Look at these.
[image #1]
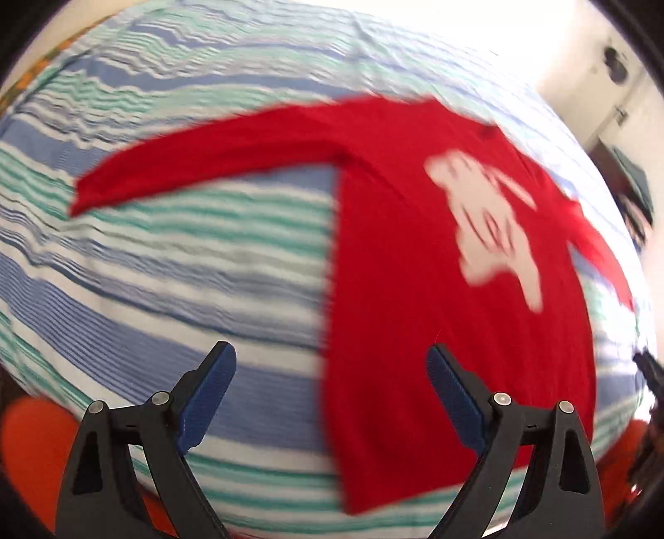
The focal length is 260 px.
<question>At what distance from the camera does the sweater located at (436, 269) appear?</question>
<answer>0.202 m</answer>
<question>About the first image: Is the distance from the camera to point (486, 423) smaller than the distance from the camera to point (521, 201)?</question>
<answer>yes</answer>
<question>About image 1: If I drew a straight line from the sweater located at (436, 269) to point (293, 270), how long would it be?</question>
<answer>0.118 m</answer>
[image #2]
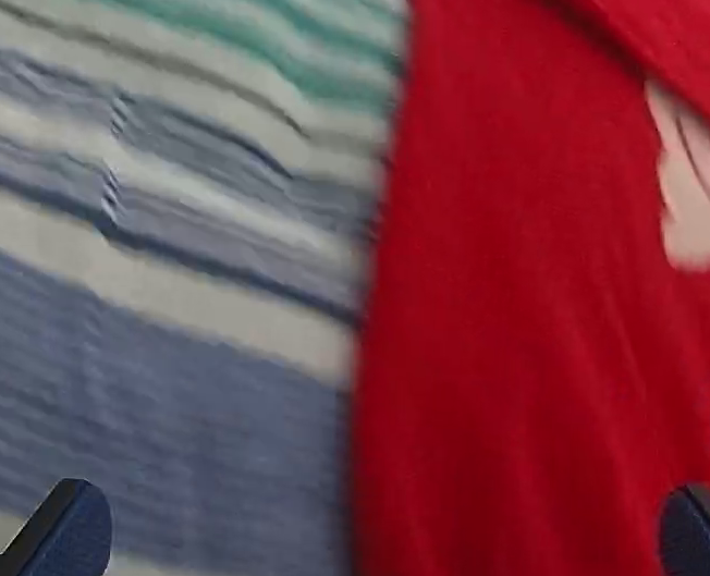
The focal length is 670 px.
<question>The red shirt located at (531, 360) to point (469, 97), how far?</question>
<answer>0.089 m</answer>
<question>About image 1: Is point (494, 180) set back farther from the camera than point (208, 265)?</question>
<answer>yes</answer>
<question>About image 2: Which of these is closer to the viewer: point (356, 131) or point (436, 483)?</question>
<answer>point (436, 483)</answer>
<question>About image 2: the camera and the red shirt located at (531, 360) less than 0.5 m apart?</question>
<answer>yes</answer>
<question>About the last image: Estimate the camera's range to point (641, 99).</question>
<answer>0.257 m</answer>
